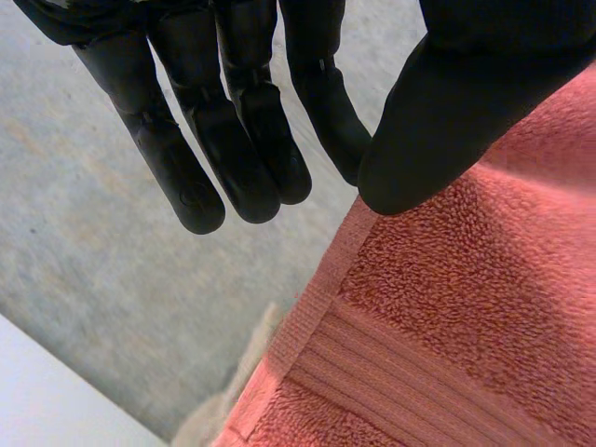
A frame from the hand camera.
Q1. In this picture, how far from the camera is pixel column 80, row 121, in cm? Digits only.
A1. 59.2

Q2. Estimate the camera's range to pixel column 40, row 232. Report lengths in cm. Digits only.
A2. 58.0

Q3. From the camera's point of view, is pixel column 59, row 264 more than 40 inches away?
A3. No

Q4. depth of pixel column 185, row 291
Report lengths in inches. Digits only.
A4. 24.9

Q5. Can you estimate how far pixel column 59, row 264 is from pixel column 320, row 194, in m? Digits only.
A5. 0.458

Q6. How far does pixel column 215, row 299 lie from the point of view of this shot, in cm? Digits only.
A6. 64.6

